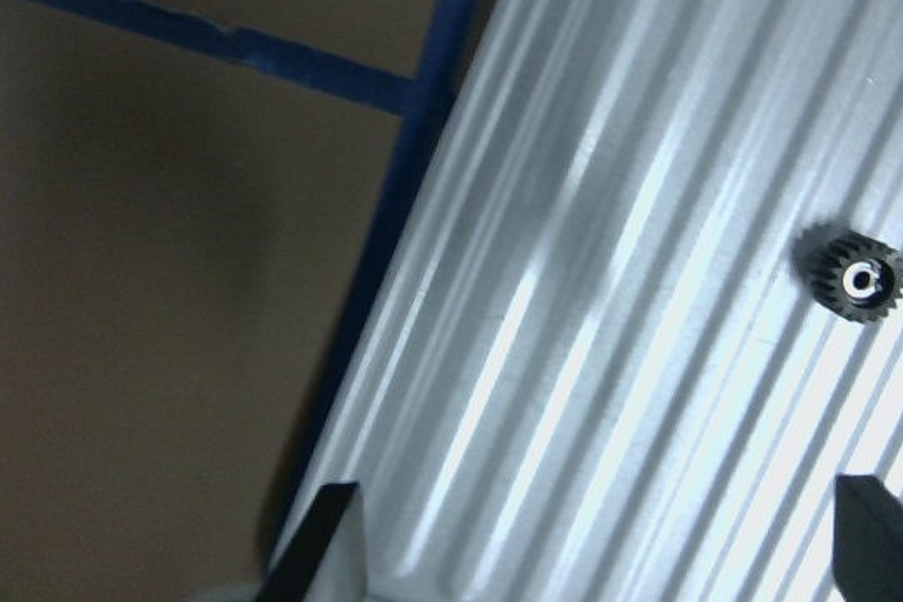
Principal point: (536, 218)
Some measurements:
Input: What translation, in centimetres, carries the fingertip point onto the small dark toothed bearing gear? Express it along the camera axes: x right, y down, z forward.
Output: (7.0, -4.3, 3.7)
